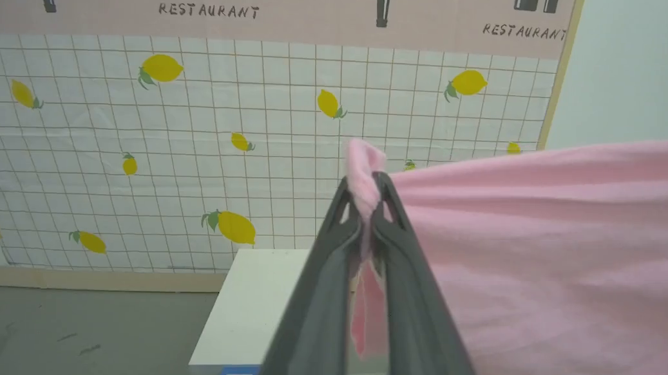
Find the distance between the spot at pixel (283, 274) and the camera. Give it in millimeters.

726 mm

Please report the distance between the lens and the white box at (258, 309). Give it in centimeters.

64.3 cm

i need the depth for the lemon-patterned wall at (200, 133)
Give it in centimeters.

65.7 cm

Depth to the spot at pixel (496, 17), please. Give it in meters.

0.560 m

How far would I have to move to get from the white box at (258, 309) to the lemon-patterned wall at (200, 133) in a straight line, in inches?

14.5 in

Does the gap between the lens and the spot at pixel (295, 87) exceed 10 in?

Yes

